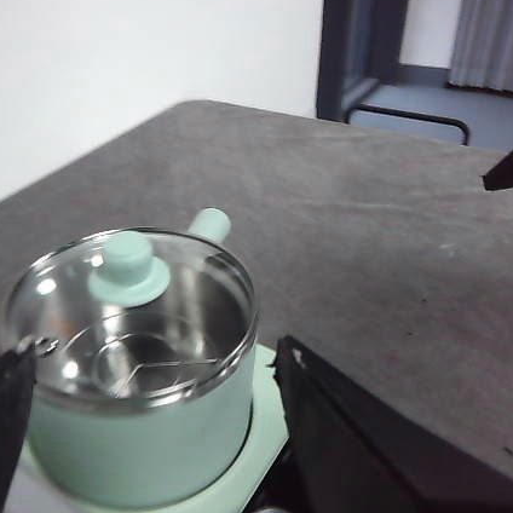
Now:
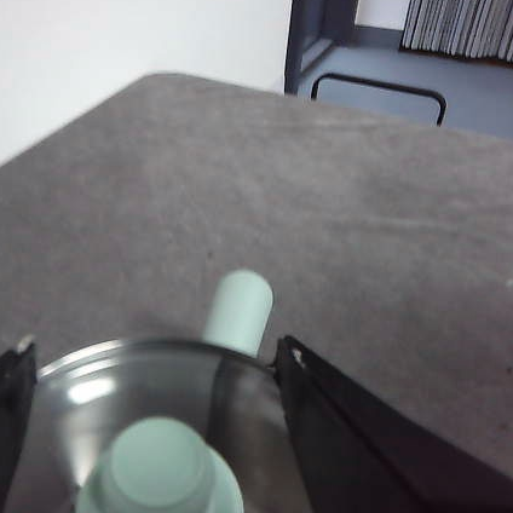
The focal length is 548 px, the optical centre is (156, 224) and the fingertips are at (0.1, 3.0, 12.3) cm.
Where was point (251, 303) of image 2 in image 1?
[215, 223]
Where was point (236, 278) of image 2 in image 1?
[209, 210]
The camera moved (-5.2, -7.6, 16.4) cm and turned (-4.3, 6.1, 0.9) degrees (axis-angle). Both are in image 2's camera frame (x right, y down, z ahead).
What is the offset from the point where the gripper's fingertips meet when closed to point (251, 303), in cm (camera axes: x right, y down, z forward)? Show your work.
Same point in image 1: (215, 223)
Lens distortion: small
Without the rotation = (215, 223) rotated by (4.3, -6.1, -0.9) degrees = (156, 181)
Shift in y = 181 - 303 = -122 px
Pixels from centre = 181 - 224 = -43 px
Depth = (focal length · move down - pixels from centre · move ahead) / shift = (548 · (-7.6) - (-43) · 16.4) / (-122) = (-4164.8 - (-705.2)) / (-122) = -3459.6 / (-122) = 28.4 cm
Right of the camera = (x - centre x) · depth / focal length = (251 - 156) · 28.4 / 548 = 4.9 cm
Down from the camera = (y - centre y) · depth / focal length = (303 - 224) · 28.4 / 548 = 4.1 cm
From the fingertips = (right, down, depth) - fingertips = (4.9, 4.1, 28.4) - (0.1, 3.0, 12.3) = (4.8, 1.1, 16.1) cm
Would the fingertips close on that exact spot? no
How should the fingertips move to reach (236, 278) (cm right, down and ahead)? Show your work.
Same point in image 1: (209, 210)
Lens distortion: small
Without the rotation = (209, 210) rotated by (4.3, -6.1, -0.9) degrees = (150, 168)
Shift in y = 168 - 278 = -110 px
Pixels from centre = 168 - 224 = -56 px
Depth = (focal length · move down - pixels from centre · move ahead) / shift = (548 · (-7.6) - (-56) · 16.4) / (-110) = (-4164.8 - (-918.4)) / (-110) = -3246.4 / (-110) = 29.5 cm
Right of the camera = (x - centre x) · depth / focal length = (236 - 156) · 29.5 / 548 = 4.3 cm
Down from the camera = (y - centre y) · depth / focal length = (278 - 224) · 29.5 / 548 = 2.9 cm
From the fingertips = (right, down, depth) - fingertips = (4.3, 2.9, 29.5) - (0.1, 3.0, 12.3) = (4.2, -0.1, 17.2) cm
Would the fingertips close on that exact spot? no
